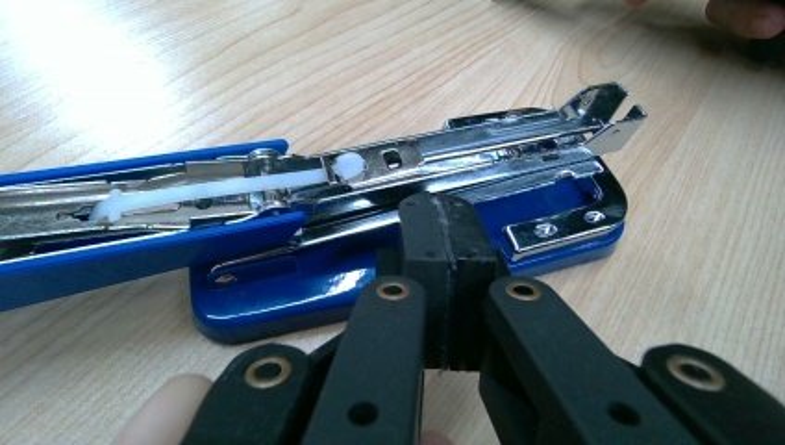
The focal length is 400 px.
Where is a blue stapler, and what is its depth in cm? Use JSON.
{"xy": [273, 219], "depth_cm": 8.7}
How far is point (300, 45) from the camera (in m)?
0.178
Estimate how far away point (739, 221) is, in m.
0.147
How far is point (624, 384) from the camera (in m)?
0.051
